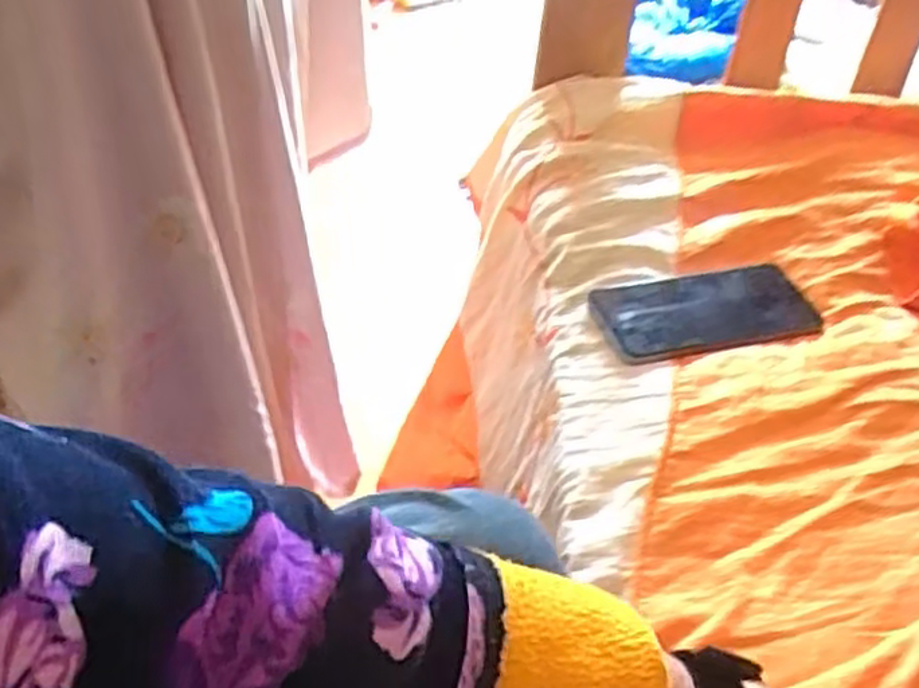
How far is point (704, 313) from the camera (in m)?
0.66
